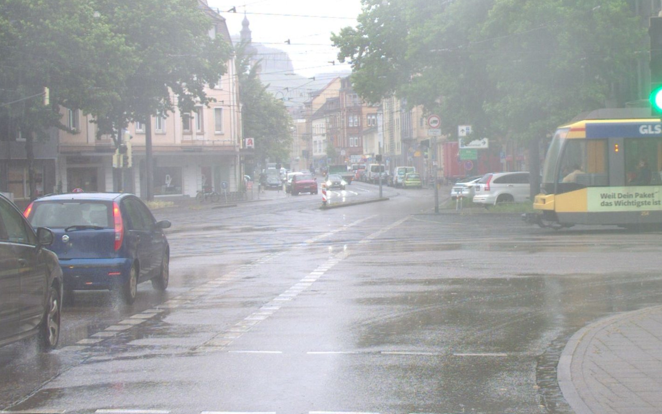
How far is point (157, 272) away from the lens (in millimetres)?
21743

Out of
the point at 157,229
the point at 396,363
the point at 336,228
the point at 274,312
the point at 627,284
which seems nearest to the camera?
the point at 627,284

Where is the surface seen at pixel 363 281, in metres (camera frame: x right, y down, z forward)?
(0.52, 1.17, 25.29)

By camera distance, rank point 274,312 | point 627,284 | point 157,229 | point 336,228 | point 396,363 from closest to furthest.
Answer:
point 627,284, point 396,363, point 274,312, point 157,229, point 336,228

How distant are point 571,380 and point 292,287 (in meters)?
11.4

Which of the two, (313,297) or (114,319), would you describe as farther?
(313,297)

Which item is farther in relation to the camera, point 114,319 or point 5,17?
point 5,17

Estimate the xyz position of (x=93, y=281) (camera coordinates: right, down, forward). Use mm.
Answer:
(-3012, 946, 20415)

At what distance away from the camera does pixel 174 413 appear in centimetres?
1108

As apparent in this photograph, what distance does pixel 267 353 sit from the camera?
50.0 feet

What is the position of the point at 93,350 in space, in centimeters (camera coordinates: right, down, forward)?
(-301, 181, 2043)

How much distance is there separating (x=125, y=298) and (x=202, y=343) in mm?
4610

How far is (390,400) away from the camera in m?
11.9

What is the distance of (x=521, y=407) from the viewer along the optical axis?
39.1 feet

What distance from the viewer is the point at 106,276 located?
2036 centimetres

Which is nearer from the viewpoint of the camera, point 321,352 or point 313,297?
point 321,352

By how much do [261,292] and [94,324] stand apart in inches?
145

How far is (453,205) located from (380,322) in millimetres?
58721

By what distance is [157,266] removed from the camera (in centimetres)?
2046

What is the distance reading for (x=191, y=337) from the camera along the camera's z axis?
645 inches

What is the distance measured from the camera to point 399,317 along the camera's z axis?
19.3 meters

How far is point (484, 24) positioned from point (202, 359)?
181 feet

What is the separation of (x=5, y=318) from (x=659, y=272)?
5266 millimetres
